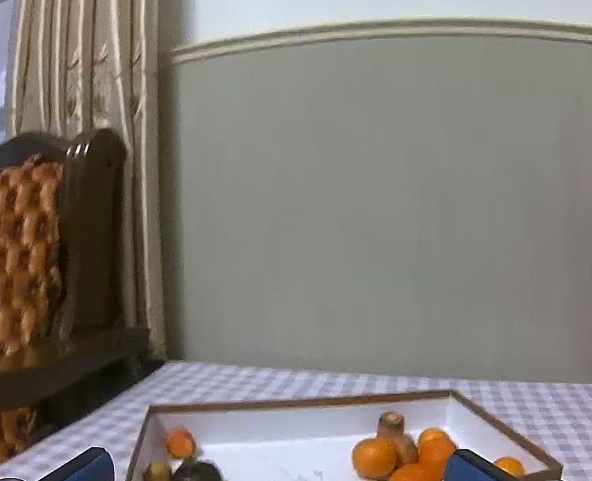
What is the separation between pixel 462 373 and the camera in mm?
741

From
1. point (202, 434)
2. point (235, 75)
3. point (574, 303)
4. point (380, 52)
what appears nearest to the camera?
point (202, 434)

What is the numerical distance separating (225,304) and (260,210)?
0.170 metres

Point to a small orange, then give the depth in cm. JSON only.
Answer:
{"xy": [179, 440], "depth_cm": 44.2}

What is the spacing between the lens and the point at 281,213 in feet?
2.682

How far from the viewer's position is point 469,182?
2.423 ft

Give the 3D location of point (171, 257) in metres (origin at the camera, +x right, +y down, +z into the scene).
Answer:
(-0.219, 0.026, 0.872)

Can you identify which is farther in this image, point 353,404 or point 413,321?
point 413,321

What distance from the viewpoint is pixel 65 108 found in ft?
2.750

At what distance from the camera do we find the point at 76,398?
0.638m

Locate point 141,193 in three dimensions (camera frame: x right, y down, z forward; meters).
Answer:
(-0.259, -0.085, 0.822)

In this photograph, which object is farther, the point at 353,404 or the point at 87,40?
the point at 87,40

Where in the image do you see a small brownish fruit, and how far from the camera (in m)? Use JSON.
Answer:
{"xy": [157, 476], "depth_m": 0.368}

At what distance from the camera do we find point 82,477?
0.104m

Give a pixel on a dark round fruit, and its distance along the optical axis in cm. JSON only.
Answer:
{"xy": [198, 479], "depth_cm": 36.3}

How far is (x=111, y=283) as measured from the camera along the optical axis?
794 mm

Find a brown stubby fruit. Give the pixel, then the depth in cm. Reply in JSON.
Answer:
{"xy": [390, 423], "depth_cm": 48.0}

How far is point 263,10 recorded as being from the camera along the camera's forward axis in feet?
2.779

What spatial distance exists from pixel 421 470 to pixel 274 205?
1.769ft

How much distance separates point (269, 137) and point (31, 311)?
0.465 m

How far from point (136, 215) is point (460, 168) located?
1.738 feet
